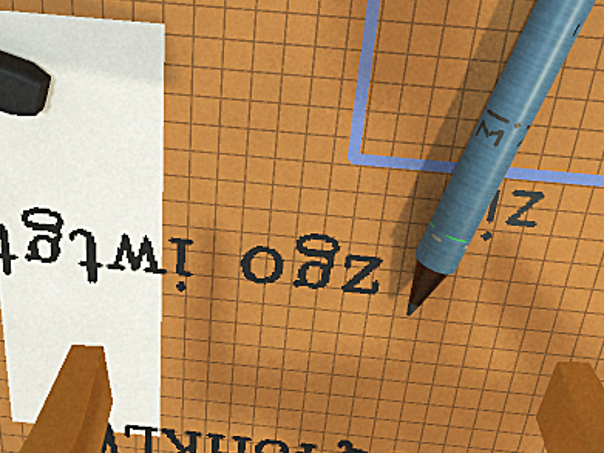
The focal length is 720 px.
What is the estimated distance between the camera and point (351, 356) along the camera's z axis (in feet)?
0.814

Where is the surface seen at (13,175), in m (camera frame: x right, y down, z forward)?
(-0.090, -0.016, 0.221)

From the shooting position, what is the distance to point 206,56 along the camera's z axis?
204mm

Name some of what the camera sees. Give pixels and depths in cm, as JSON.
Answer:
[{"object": "marker", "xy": [515, 104], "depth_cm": 19.5}]

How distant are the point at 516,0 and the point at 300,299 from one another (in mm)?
110

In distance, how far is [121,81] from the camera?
0.679 feet

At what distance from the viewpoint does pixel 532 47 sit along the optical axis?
0.623 feet

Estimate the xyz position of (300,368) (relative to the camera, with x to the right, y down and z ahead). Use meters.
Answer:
(-0.001, 0.049, 0.251)

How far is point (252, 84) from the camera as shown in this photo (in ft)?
0.679

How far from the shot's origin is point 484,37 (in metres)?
0.200

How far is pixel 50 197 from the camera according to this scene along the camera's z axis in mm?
224

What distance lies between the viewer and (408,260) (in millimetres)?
231
